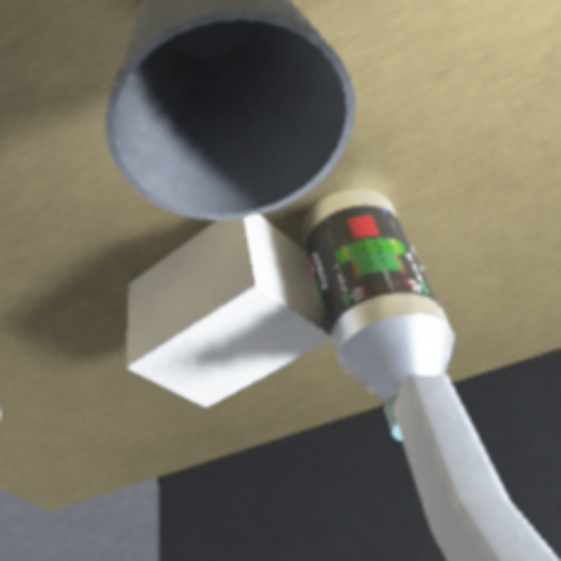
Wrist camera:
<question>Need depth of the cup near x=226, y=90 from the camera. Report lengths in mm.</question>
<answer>273 mm from the camera.</answer>
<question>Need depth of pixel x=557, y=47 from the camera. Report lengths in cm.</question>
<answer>Looks like 32.9 cm.</answer>
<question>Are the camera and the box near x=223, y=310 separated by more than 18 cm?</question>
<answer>Yep</answer>
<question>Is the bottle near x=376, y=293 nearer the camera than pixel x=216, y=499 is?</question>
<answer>Yep</answer>
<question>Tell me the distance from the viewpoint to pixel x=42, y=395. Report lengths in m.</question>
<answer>Depth: 0.512 m.</answer>
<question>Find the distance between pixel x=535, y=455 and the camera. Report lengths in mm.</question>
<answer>Its depth is about 779 mm.</answer>
